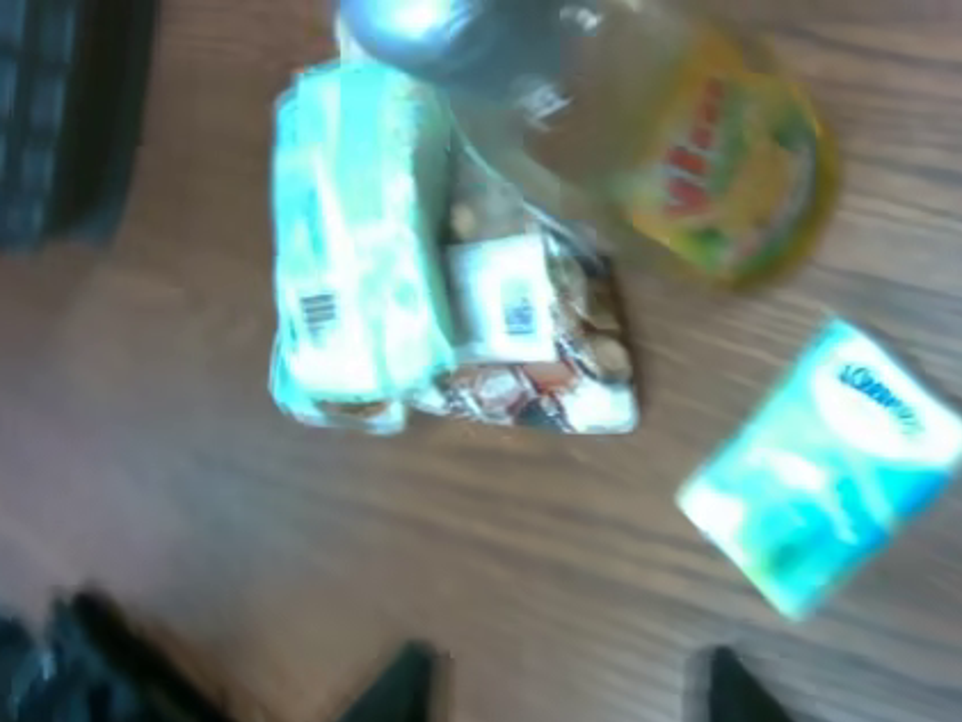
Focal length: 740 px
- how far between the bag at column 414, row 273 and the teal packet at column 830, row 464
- 14.6 centimetres
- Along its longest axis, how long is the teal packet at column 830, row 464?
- 7.4 centimetres
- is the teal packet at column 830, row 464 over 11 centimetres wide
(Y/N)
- N
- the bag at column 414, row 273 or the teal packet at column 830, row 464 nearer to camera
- the teal packet
